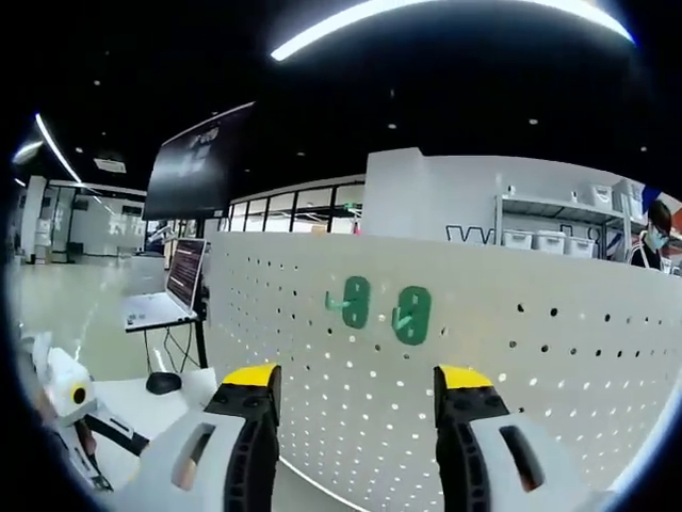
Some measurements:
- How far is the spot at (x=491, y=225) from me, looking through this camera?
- Roughly 216.7 cm
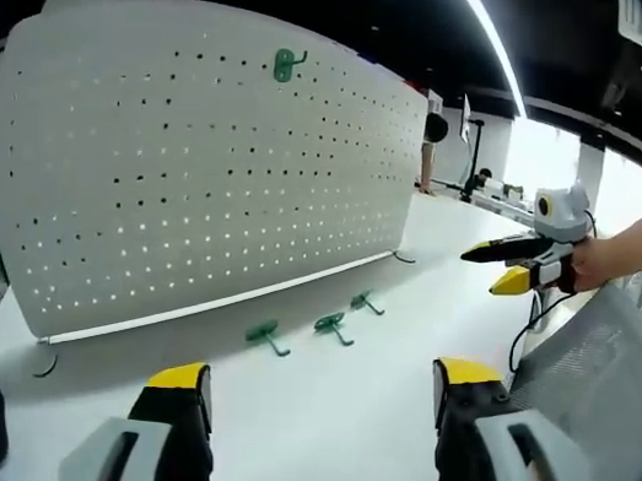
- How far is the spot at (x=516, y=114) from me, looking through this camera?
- Roughly 370.1 cm
